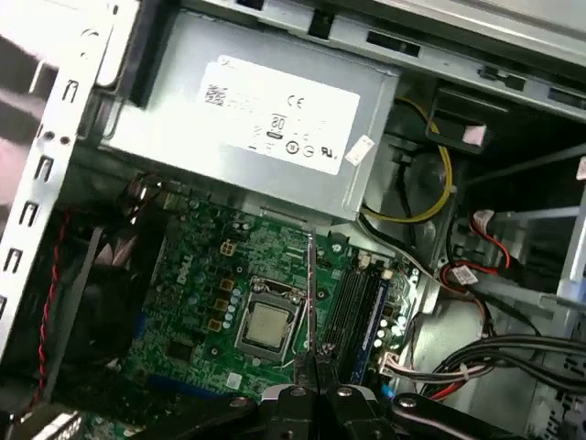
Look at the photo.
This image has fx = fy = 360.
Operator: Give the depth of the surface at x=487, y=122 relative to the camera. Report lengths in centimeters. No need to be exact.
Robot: 19cm.
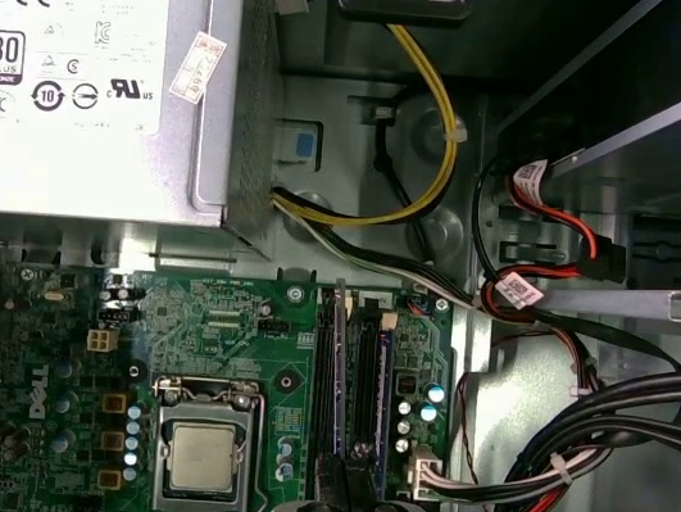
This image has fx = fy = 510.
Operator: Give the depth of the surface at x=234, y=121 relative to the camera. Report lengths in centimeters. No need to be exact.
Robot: 11cm.
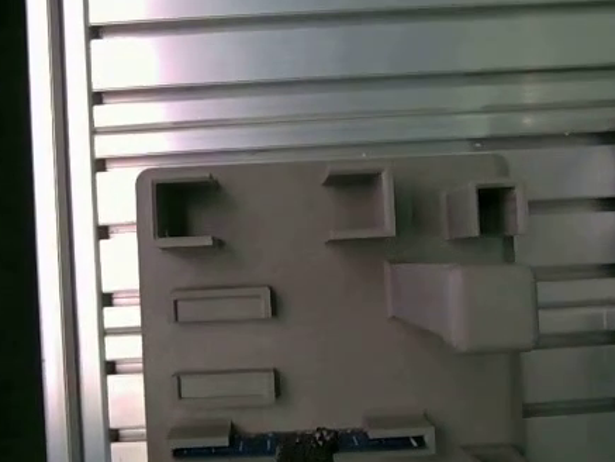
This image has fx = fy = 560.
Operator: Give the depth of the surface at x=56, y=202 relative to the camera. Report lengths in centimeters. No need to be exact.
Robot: 32cm.
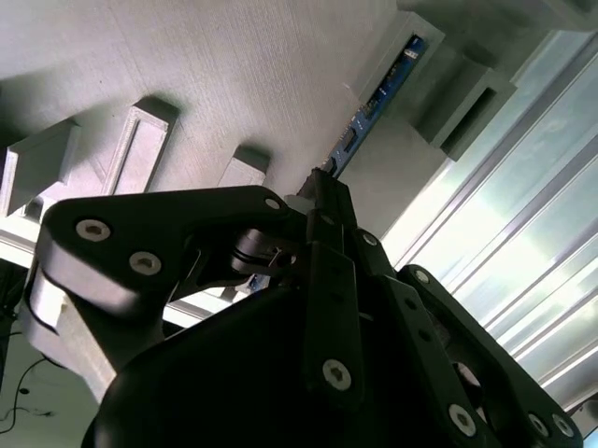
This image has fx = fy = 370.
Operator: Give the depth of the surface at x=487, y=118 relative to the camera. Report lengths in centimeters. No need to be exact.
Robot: 14cm.
